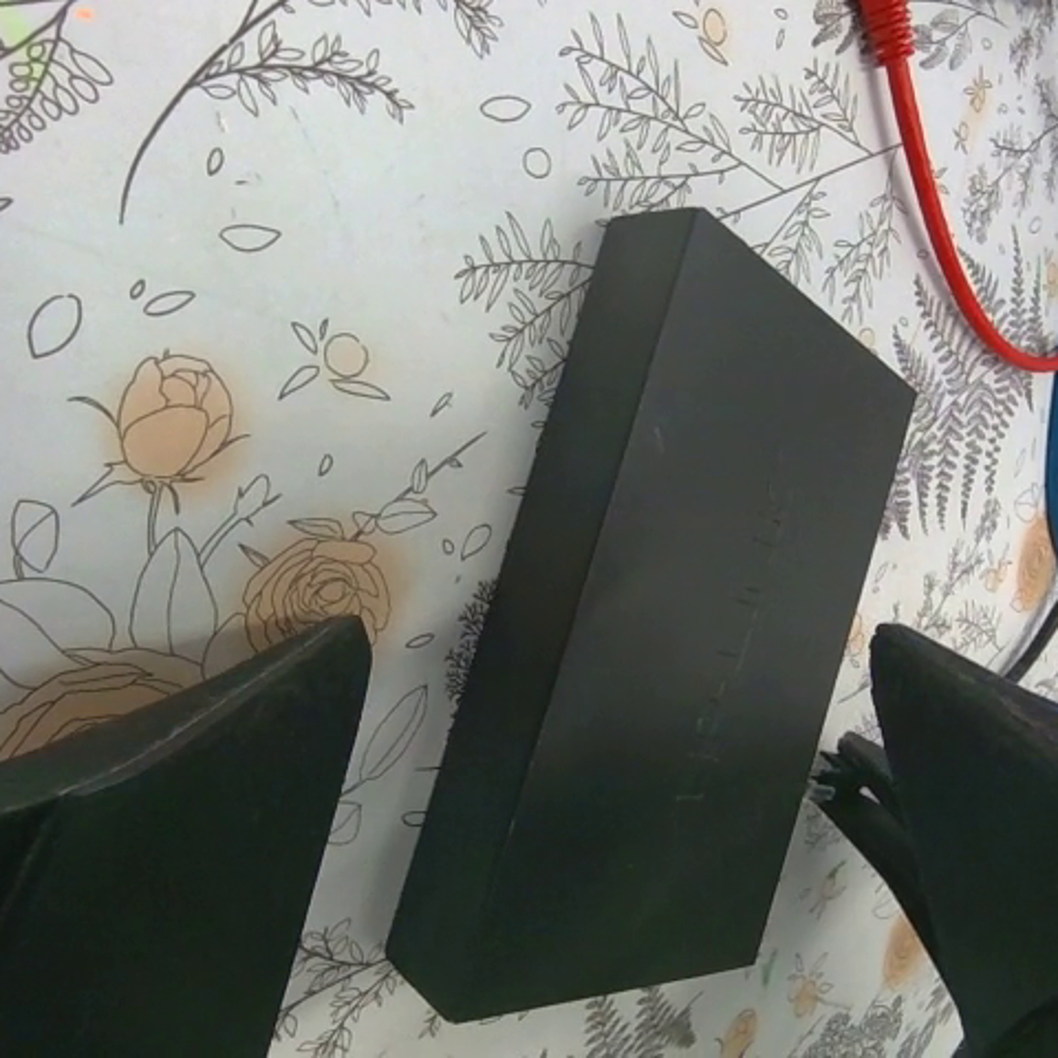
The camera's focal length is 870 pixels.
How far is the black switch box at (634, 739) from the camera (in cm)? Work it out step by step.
True size ≈ 15.7 cm
Opposite edges: (555, 1002), (775, 272)
Size in the image = √((775 − 555)² + (1002 − 272)²) = 762 px
Depth = focal length × true size / size in the image = 870 × 15.7 / 762 = 17.9 cm
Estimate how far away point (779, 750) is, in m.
0.215
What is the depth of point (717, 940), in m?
0.210
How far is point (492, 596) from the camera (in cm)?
17.6
